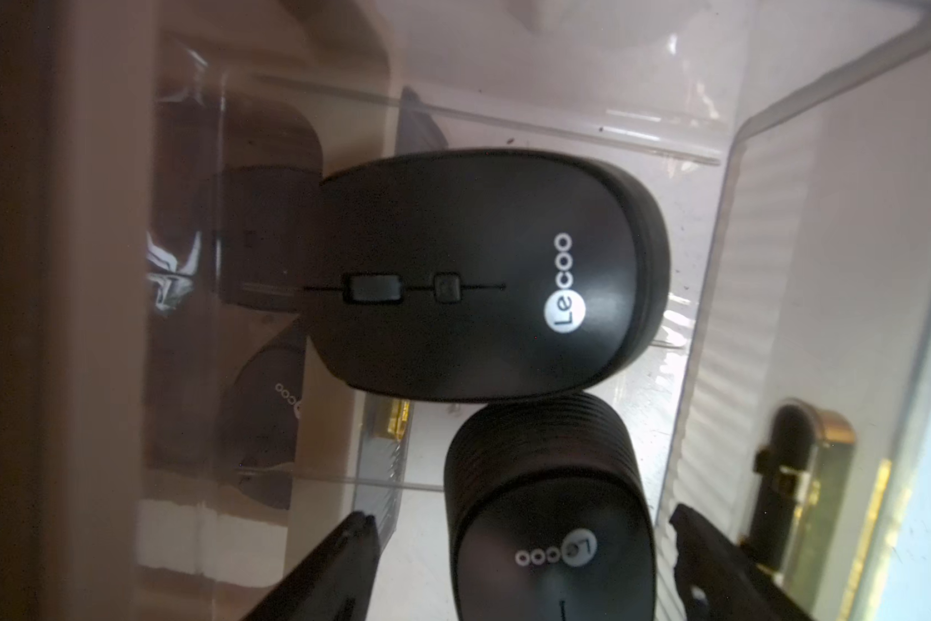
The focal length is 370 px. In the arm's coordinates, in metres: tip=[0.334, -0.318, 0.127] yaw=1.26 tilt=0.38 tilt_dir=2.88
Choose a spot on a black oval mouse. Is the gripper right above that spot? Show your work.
Black oval mouse: at (487, 273)
Going straight down, the gripper lands at: (524, 397)
Error right in the image: about -0.007 m
Error up in the image: about 0.062 m
Image right, in the arm's axes = (cos(yaw), sin(yaw)) = (cos(1.26), sin(1.26)) = (0.306, 0.952)
Image up, in the arm's axes = (-sin(yaw), cos(yaw)) = (-0.952, 0.306)
Move = error right * image right + error up * image up = -0.007 * (0.306, 0.952) + 0.062 * (-0.952, 0.306) = (-0.061, 0.012) m
Goal = tip + move = (0.334, -0.318) + (-0.061, 0.012) = (0.273, -0.306) m
Distance to move = sqrt((-0.061)^2 + 0.012^2) = 0.062 m
Lined up (within 0.02 m)? 0.062 >= 0.02, so no
